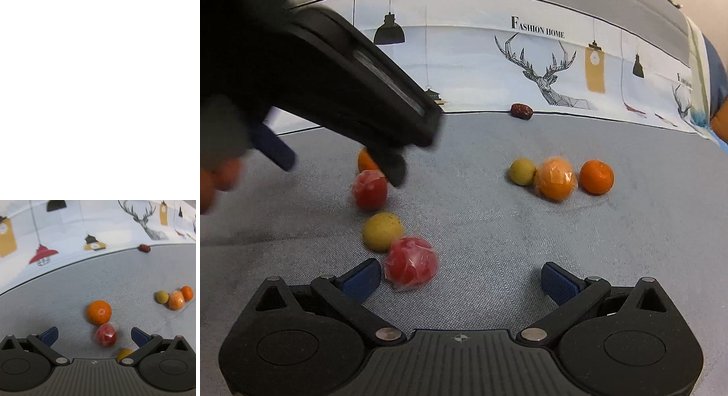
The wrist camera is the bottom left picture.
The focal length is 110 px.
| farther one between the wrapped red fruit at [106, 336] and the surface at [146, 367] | wrapped red fruit at [106, 336] |
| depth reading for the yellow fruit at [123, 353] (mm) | 141 |
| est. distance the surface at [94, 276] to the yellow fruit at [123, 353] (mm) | 151 |
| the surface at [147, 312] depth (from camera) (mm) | 189 |
